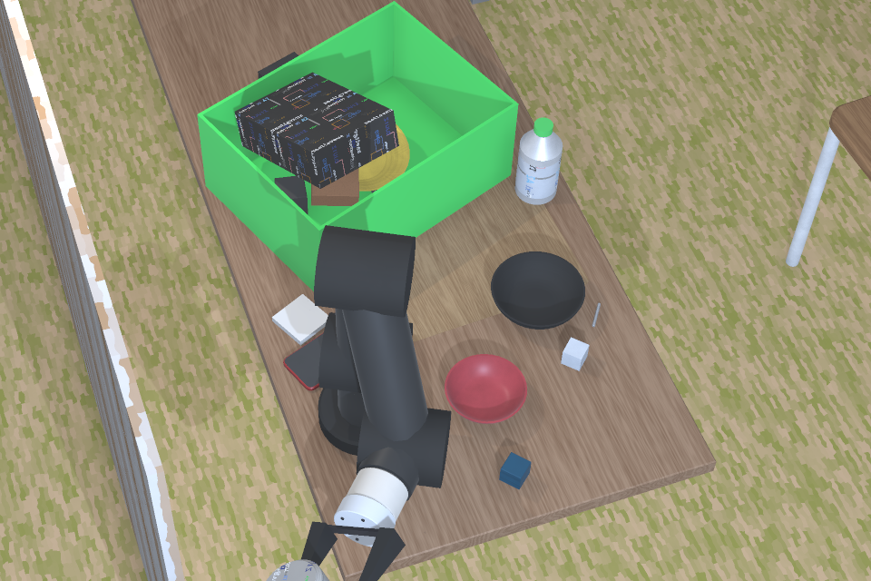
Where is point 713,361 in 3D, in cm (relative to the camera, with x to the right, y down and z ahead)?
(57.5, 14.7, 342.6)

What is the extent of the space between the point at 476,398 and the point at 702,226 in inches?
52.40

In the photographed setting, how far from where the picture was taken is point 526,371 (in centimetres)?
249.7

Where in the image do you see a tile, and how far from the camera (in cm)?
[300,320], 252.8 cm

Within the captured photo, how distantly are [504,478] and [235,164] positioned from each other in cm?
64.1

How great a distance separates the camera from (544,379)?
249.0cm

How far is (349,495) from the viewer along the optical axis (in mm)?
2194

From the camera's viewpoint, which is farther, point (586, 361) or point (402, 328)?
point (586, 361)

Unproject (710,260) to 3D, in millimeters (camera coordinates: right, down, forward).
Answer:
(597, -66, 3588)

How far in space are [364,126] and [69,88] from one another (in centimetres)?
153.5

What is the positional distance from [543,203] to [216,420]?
37.34 inches

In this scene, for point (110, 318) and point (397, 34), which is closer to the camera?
point (110, 318)

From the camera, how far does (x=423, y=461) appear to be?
2229 mm

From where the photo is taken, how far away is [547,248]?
8.665ft

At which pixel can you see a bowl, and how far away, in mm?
(485,388), 2471 mm

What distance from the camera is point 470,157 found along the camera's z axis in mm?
2600

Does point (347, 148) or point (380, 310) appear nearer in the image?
point (380, 310)

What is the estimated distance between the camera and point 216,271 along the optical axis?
3.52 metres

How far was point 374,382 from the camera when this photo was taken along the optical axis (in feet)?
7.17
